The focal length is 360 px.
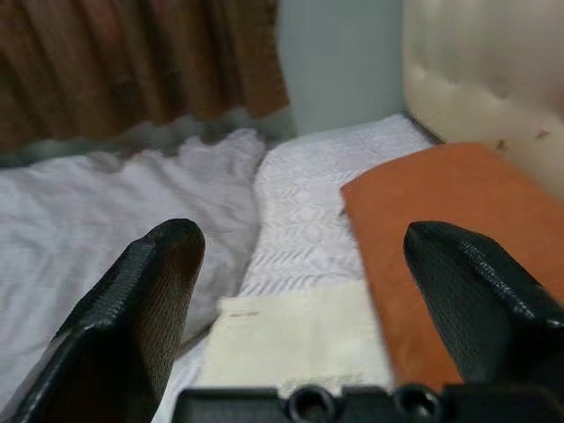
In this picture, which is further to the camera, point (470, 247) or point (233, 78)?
point (233, 78)

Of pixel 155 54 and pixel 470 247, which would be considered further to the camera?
pixel 155 54

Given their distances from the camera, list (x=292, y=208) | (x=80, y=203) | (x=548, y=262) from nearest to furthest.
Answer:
(x=548, y=262)
(x=292, y=208)
(x=80, y=203)

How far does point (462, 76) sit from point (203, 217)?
1.731 feet

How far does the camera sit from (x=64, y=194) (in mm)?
885

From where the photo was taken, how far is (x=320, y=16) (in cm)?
88.5

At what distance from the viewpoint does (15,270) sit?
629mm

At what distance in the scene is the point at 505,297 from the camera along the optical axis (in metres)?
0.063

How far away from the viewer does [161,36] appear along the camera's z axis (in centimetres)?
89.2

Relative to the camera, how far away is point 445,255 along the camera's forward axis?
0.265ft

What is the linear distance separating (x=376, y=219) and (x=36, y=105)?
98.3 centimetres

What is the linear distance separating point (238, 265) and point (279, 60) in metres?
0.631

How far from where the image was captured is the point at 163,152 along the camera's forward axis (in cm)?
101.7

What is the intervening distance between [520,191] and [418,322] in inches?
8.01

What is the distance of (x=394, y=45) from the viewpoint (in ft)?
2.967

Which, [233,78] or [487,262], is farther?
[233,78]

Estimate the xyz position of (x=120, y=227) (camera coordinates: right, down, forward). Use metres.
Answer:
(-0.316, 0.038, 0.700)

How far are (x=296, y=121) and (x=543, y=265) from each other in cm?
81.4

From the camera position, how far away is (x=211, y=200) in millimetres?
719

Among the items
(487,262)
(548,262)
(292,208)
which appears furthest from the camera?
(292,208)

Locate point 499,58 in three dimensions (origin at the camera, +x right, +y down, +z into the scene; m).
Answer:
(0.313, -0.214, 0.504)

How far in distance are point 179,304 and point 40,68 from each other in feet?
3.673

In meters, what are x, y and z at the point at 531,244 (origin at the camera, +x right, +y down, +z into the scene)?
(0.221, 0.032, 0.309)
